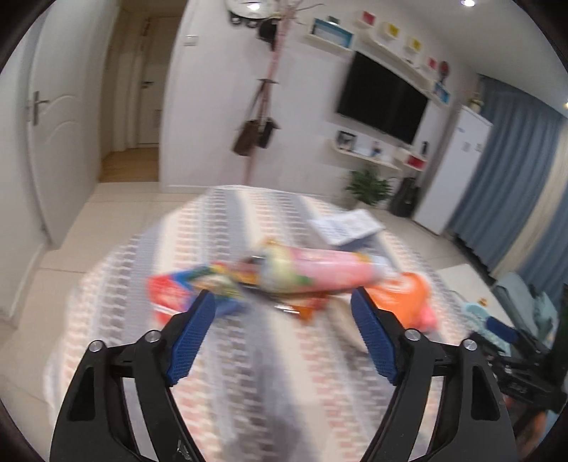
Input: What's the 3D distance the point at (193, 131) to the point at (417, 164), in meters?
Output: I'd say 2.311 m.
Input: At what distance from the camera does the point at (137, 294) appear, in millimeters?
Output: About 193 mm.
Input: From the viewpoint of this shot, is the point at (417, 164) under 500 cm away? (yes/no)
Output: Yes
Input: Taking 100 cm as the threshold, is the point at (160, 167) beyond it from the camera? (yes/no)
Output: Yes
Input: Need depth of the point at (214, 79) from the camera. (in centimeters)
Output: Roughly 121.4 cm.
